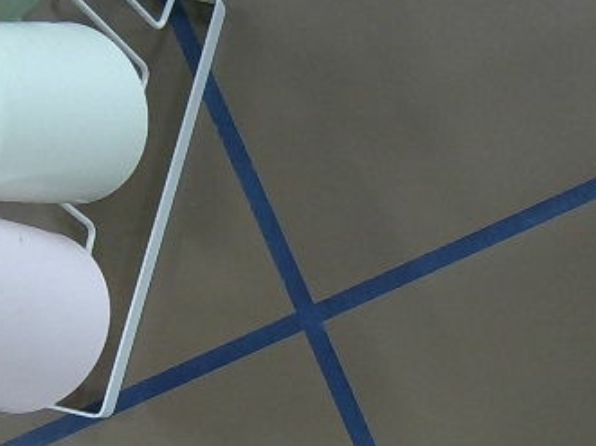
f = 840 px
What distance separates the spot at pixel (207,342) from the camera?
16.5 inches

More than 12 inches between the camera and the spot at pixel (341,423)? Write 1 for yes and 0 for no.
1

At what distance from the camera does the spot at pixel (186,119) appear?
17.5 inches

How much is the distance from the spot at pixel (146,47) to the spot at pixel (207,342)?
6.4 inches

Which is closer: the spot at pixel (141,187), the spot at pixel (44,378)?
The spot at pixel (44,378)

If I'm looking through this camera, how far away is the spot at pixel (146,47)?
18.1 inches

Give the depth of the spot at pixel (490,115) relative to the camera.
16.8 inches

